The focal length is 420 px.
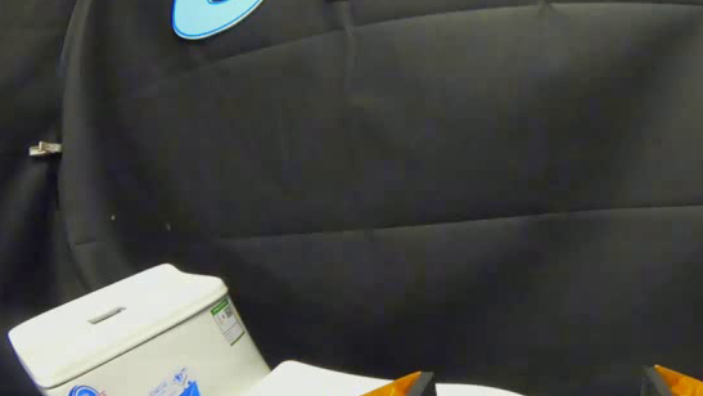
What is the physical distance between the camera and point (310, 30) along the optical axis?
72.5cm

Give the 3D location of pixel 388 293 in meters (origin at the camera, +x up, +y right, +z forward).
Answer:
(-0.193, 0.059, 0.739)

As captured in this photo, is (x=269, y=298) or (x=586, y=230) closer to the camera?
(x=586, y=230)

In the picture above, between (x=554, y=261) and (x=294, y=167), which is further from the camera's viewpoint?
(x=294, y=167)

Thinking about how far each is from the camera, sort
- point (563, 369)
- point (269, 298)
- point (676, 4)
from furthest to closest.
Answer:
point (269, 298) → point (563, 369) → point (676, 4)

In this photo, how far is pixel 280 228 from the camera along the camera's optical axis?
31.50 inches

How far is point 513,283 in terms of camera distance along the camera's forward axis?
650mm

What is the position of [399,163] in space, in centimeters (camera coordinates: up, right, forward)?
(6.3, 7.7, 69.1)

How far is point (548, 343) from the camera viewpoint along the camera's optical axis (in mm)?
647

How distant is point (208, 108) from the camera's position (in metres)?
0.833

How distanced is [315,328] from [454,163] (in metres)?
0.462

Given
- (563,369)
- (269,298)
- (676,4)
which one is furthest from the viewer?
(269,298)

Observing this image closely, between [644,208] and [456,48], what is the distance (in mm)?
430

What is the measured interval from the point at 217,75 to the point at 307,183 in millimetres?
334

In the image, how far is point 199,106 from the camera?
842mm

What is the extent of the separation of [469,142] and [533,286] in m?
0.295

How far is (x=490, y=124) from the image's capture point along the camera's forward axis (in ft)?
2.046

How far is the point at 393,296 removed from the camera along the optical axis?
2.417 feet

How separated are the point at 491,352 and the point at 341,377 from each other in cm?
32.8

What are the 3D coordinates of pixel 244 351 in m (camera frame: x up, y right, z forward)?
(-0.242, -0.177, 0.572)

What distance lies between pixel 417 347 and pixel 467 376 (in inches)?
4.57

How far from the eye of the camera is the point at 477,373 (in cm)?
71.2

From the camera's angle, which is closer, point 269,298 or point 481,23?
point 481,23
